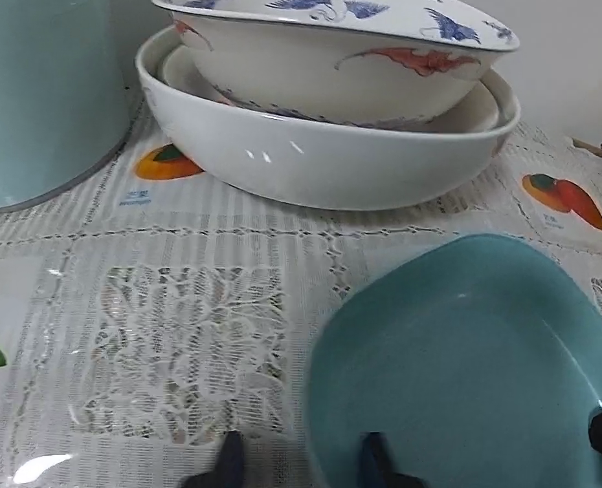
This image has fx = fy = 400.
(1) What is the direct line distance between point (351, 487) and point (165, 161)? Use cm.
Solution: 19.2cm.
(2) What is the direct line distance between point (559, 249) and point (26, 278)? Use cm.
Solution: 28.4cm.
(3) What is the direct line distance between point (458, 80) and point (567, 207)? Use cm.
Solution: 15.8cm.
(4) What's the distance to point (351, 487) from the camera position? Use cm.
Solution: 10.2cm.
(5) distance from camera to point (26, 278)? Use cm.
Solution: 15.5cm.
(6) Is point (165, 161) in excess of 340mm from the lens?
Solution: No.
